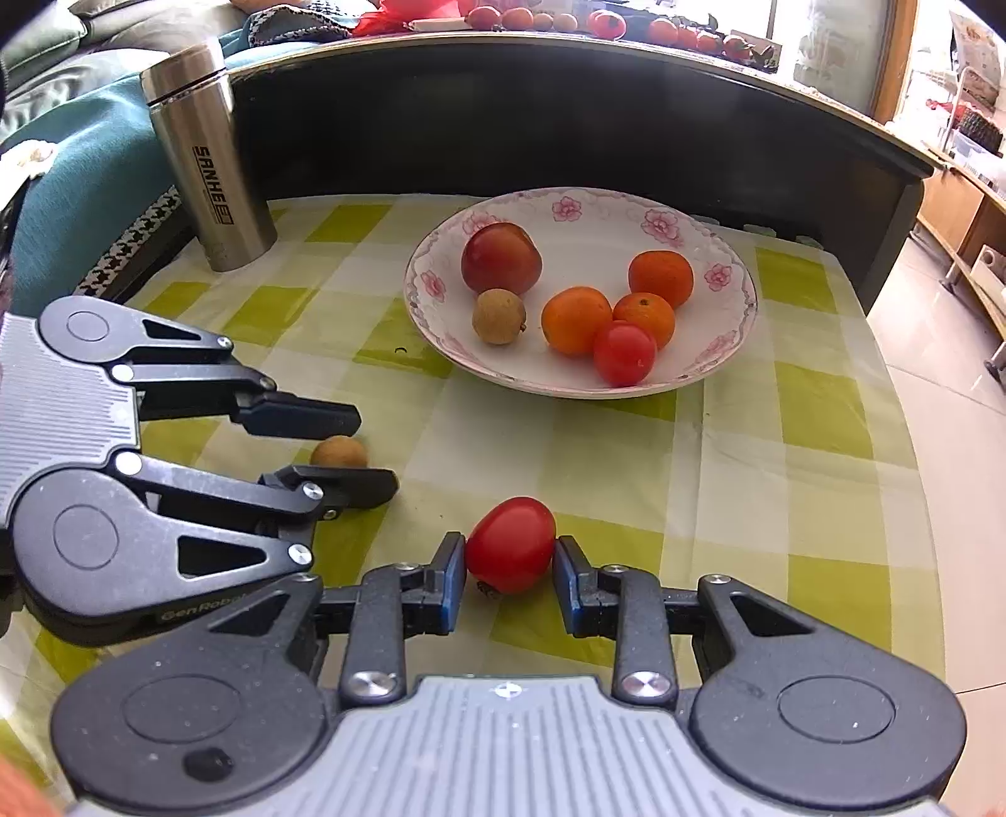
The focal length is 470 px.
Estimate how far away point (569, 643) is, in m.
0.154
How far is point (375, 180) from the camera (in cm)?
34.6
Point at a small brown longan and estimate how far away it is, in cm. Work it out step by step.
Location: (498, 316)
Edges: (498, 288), (498, 345)
Size in pixels = 345 − 288 = 57 px
Real size ≈ 2.8 cm
Distance = focal length × real size / size in pixels = 470 × 2.8 / 57 = 23.1 cm
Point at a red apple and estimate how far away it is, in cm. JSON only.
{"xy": [502, 258], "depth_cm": 22.7}
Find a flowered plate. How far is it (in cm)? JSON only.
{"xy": [736, 277], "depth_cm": 22.2}
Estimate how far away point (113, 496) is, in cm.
8.7
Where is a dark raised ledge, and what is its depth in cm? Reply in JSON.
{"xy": [566, 107], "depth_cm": 26.6}
